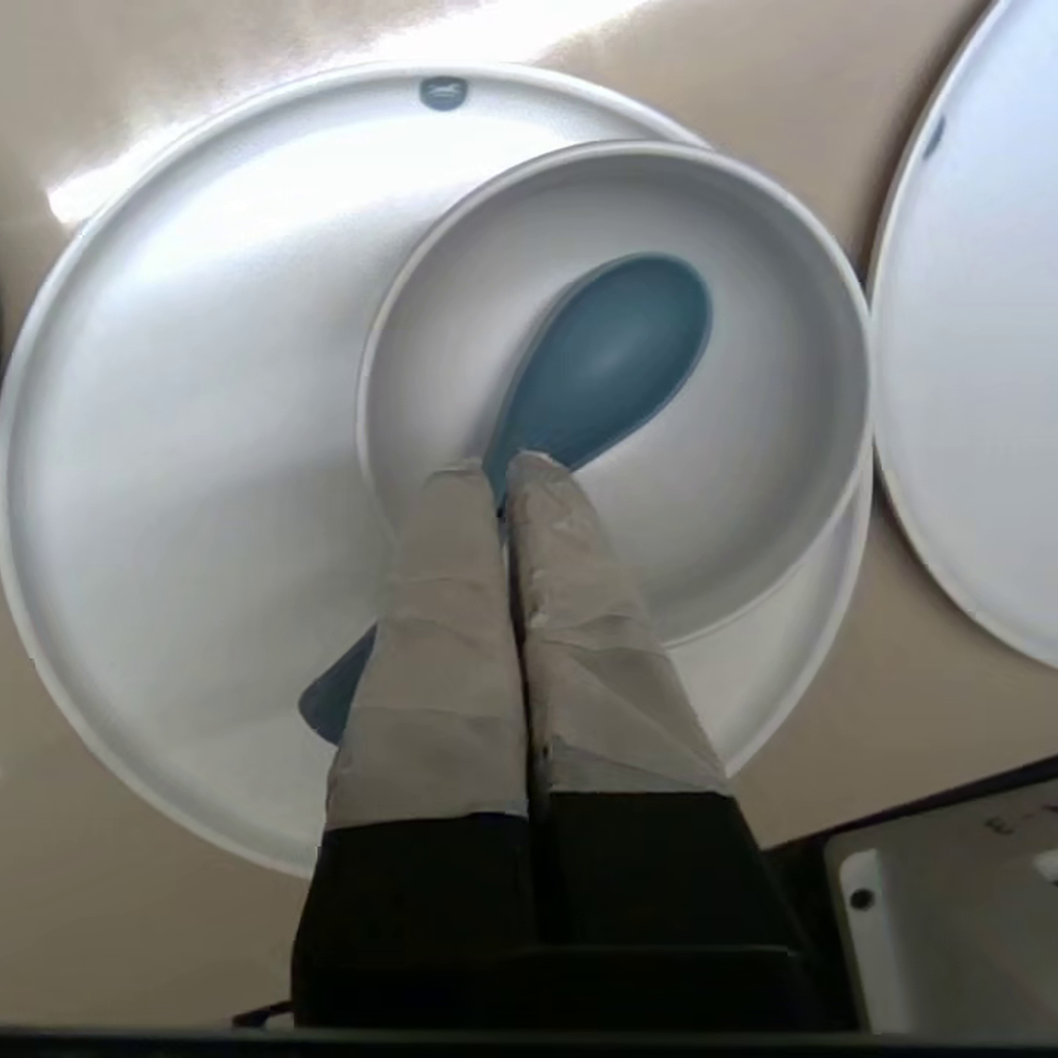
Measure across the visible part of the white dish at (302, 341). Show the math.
Real size: about 20.9 cm
Opposite edges: (88, 745), (447, 69)
Size in pixels = sqrt((447 - 88)^2 + (745 - 69)^2) = 765 px
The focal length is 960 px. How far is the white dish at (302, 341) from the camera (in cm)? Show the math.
Depth = focal length * real size / size in pixels = 960 * 20.9 / 765 = 26.2 cm
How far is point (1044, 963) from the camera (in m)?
0.412
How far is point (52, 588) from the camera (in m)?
0.269
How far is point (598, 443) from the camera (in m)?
0.238
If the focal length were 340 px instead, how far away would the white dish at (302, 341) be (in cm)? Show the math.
Depth = focal length * real size / size in pixels = 340 * 20.9 / 765 = 9.3 cm
